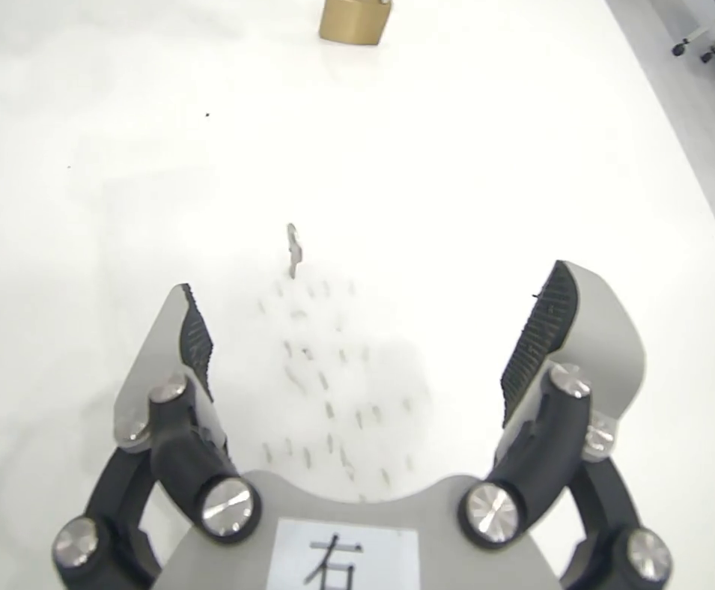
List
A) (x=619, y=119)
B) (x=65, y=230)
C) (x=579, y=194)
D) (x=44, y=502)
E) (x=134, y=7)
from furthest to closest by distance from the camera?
(x=619, y=119)
(x=579, y=194)
(x=134, y=7)
(x=65, y=230)
(x=44, y=502)

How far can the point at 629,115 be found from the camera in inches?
12.39

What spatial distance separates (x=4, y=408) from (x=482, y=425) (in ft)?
0.77

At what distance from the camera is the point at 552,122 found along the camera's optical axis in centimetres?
28.0

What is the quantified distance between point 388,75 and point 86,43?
0.20 metres

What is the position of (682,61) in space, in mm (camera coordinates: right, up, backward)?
(1858, 1318, -1839)

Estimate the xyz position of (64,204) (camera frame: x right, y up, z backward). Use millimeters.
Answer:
(-151, 46, -167)

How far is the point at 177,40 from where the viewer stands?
0.669 feet

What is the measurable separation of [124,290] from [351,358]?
119mm

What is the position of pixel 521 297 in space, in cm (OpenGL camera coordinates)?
(10.6, -0.1, -23.2)

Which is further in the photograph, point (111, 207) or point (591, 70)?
point (591, 70)

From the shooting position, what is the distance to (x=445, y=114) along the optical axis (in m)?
0.25

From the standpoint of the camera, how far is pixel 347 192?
0.699 ft

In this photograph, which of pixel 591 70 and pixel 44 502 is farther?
pixel 591 70

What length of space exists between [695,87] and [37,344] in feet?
9.37

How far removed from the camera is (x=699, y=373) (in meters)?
0.27

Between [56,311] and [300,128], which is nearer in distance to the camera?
[56,311]

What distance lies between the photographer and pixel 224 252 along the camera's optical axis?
0.18 m

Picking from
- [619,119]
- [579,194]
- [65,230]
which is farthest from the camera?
[619,119]

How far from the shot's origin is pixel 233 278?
0.18 meters

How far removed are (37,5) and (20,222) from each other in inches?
6.04

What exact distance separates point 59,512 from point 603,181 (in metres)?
0.40

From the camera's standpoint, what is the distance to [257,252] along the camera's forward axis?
0.19m
